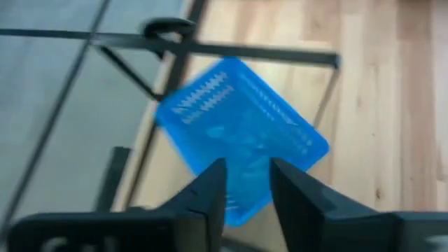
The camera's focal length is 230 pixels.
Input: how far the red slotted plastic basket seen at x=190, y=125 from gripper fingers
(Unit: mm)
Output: No red slotted plastic basket in this image.
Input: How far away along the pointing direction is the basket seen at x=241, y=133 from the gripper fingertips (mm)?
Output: 168 mm.
